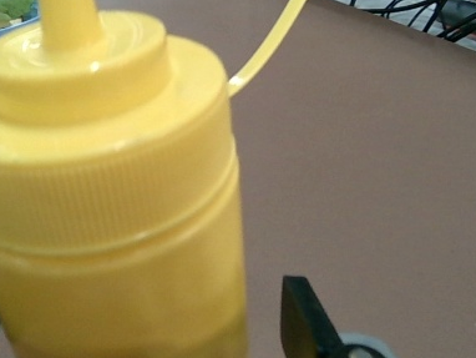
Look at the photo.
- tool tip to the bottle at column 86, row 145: 9.8 centimeters
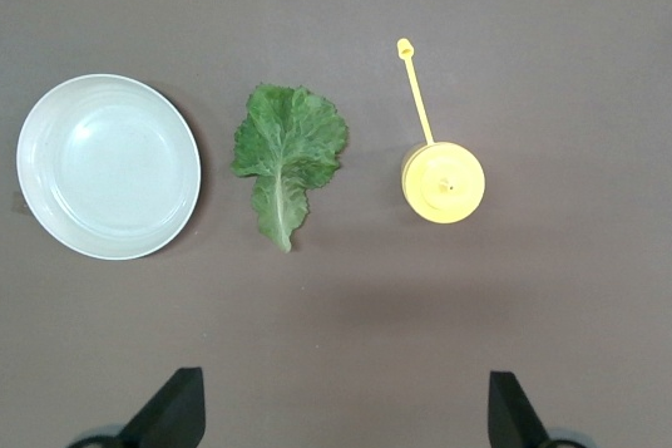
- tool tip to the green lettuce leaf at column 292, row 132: 38.7 centimeters
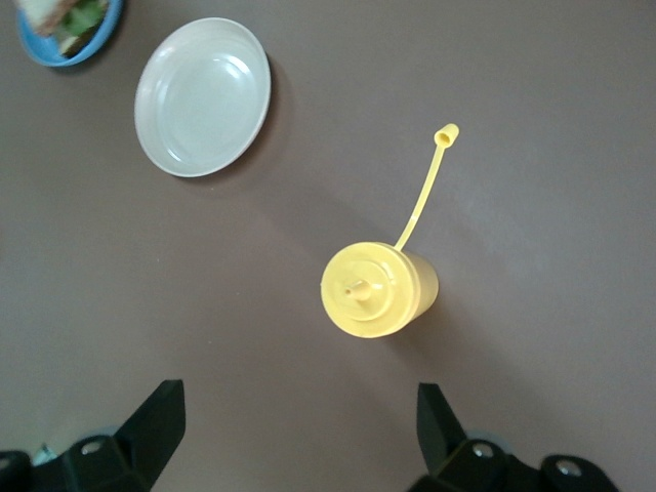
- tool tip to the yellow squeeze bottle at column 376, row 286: 9.8 centimeters
